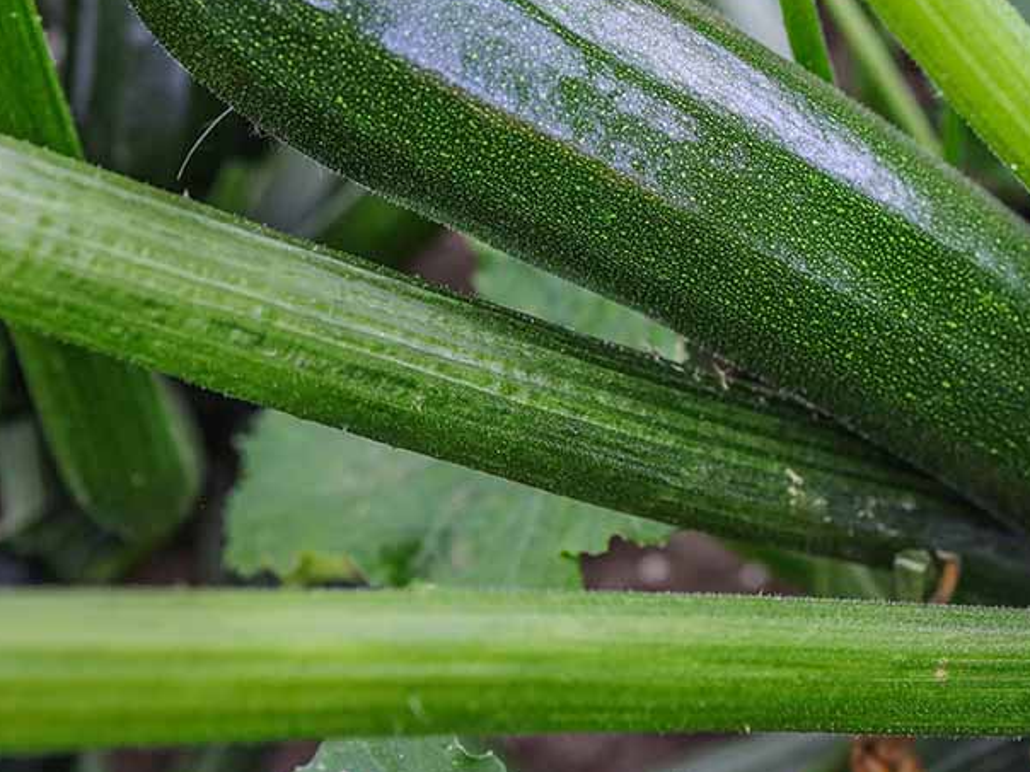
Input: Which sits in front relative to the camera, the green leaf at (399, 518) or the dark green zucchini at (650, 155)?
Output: dark green zucchini
